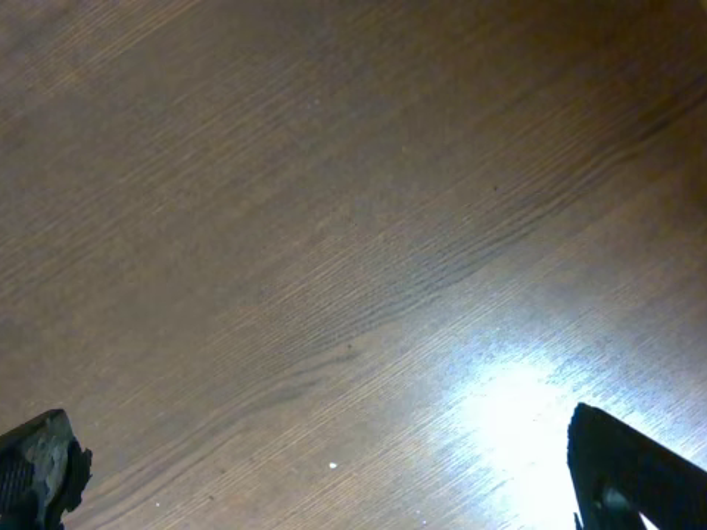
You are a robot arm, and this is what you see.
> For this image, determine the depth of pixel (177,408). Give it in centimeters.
33.4 cm
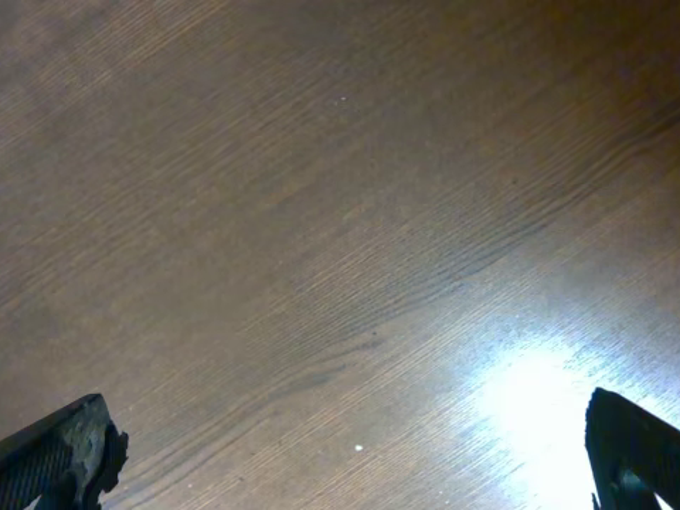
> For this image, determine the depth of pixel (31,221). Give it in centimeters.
32.7 cm
